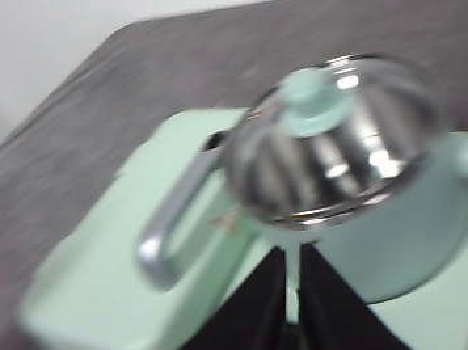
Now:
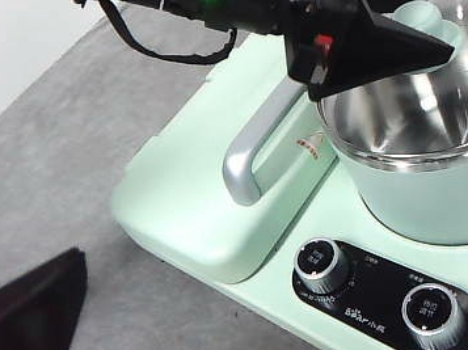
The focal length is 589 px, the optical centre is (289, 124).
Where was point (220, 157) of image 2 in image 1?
[132, 246]
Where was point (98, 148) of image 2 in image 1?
[8, 263]
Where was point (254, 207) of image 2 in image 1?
[172, 294]
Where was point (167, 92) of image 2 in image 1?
[82, 196]
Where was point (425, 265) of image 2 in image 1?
hidden
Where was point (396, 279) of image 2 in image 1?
hidden
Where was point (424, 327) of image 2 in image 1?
out of view
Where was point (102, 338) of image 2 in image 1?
out of view
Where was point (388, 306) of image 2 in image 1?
out of view
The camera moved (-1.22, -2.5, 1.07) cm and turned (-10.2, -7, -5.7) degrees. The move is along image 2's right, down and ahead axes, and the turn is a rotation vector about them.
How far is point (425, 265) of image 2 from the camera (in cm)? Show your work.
Match in image 1: hidden, so can't triangulate
Estimated depth ~ 38.7 cm
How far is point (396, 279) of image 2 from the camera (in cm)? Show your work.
Match in image 1: hidden, so can't triangulate
Estimated depth ~ 38.5 cm
